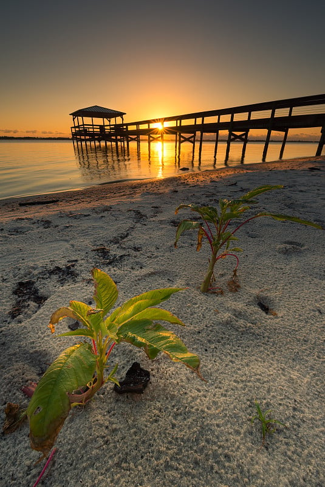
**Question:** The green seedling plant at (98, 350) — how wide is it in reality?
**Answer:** 30.5 cm

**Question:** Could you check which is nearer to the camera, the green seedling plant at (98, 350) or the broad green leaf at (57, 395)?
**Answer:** The broad green leaf

